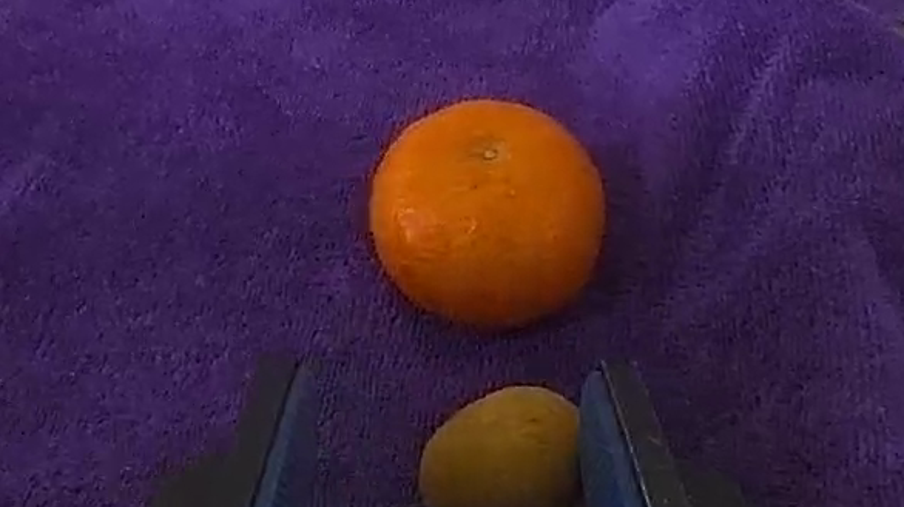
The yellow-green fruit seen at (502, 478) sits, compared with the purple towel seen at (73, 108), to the right in the photo.
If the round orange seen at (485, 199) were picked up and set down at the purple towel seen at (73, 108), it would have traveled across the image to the left.
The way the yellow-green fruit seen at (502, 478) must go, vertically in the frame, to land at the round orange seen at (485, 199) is up.
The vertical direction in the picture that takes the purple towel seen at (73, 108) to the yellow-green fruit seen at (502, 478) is down.
